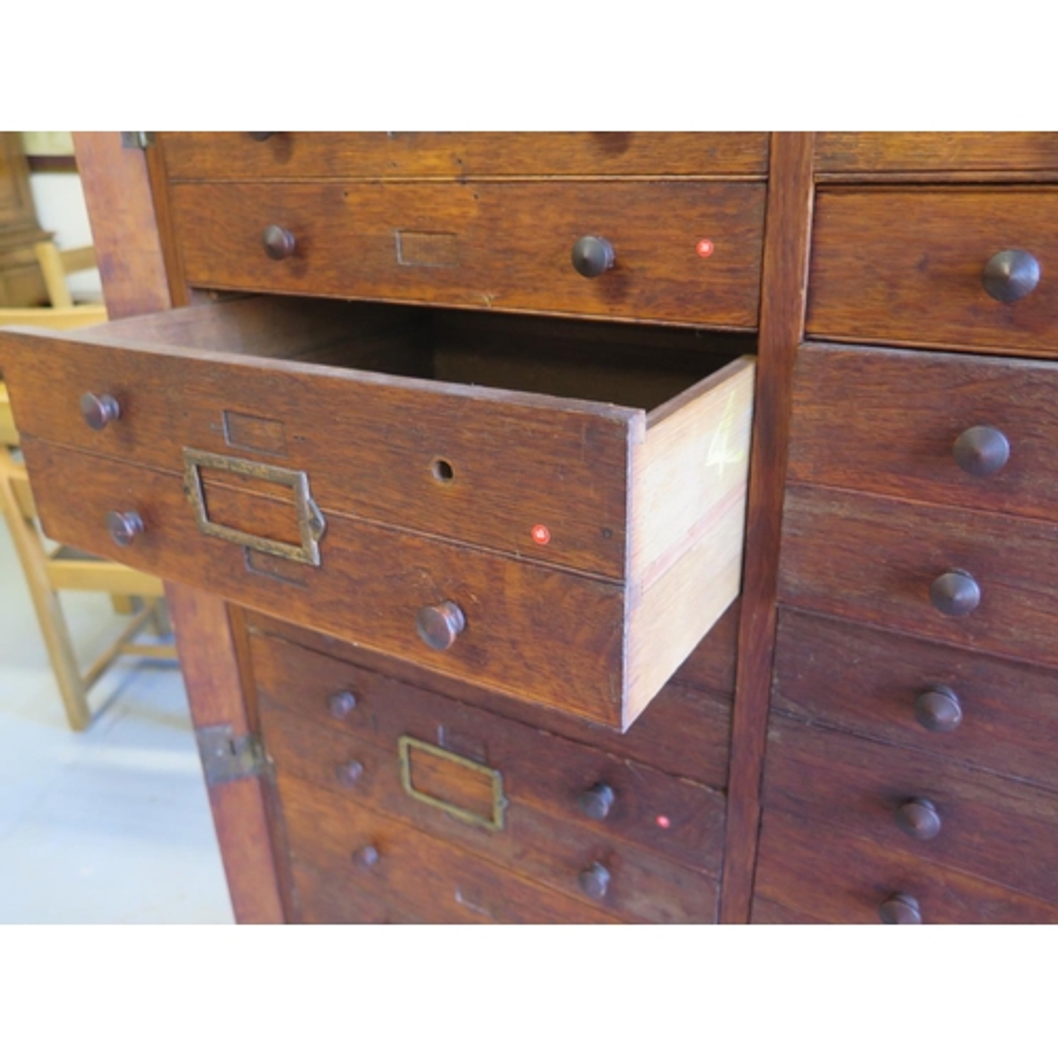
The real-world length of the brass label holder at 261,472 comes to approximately 8 cm.
